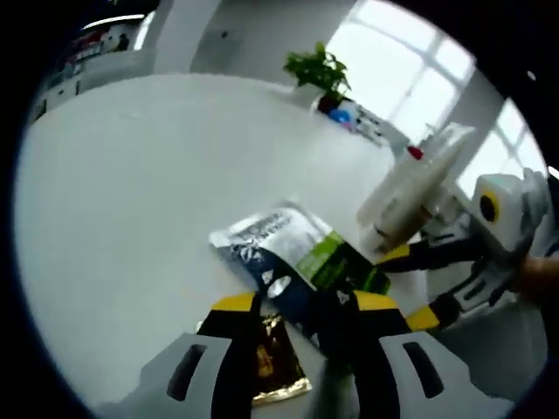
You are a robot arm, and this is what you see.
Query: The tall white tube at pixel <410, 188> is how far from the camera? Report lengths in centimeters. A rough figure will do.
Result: approximately 16cm
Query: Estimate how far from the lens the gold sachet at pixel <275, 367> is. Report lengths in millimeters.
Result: approximately 90mm
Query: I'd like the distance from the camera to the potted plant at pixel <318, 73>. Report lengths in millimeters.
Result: approximately 707mm
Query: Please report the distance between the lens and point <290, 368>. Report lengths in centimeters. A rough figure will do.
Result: approximately 9cm
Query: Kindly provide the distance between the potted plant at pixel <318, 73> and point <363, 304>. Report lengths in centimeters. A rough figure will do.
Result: approximately 96cm
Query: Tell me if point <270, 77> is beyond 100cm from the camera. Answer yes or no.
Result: yes
